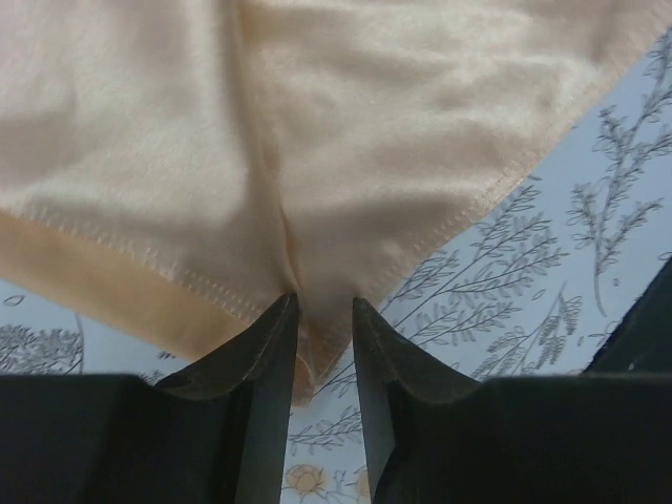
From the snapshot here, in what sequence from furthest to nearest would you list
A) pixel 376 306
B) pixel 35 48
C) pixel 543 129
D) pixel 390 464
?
pixel 376 306
pixel 543 129
pixel 35 48
pixel 390 464

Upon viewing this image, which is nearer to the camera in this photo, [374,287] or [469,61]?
[469,61]

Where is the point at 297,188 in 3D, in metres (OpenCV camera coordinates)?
(-0.010, -0.021, 0.131)

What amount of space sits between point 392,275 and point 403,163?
41 mm

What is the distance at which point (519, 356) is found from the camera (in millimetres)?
179

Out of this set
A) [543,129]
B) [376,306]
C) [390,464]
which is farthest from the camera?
[376,306]

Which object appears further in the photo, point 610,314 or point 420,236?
point 610,314

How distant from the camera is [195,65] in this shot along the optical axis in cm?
11.2

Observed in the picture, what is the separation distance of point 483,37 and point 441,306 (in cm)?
9.4

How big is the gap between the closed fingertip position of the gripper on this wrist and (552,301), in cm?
9.6

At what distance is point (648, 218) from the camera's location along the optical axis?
157 millimetres

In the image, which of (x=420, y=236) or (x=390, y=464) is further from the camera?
(x=420, y=236)

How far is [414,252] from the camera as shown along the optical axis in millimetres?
146

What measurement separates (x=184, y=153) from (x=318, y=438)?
0.13 m

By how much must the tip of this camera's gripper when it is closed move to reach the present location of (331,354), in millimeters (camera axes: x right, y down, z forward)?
(3, 20, 11)

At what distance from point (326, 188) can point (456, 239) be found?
0.176 feet

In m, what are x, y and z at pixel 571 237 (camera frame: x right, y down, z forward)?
(0.093, -0.007, 0.156)

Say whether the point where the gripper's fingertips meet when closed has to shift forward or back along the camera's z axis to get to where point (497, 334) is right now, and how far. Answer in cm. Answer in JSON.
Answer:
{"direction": "forward", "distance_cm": 2.3}

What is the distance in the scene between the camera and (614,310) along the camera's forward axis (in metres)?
0.17

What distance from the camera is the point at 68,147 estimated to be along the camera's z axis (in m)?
0.12

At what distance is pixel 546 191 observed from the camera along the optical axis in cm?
14.7

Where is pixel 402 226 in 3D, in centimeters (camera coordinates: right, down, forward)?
(2.5, -1.0, 13.9)

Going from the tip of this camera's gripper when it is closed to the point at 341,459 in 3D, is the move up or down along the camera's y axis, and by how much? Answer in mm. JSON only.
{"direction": "down", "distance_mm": 78}

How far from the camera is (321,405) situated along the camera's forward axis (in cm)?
17.6

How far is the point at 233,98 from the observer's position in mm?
116

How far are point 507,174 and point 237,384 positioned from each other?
11.0 centimetres

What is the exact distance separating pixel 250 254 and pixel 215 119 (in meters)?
0.04
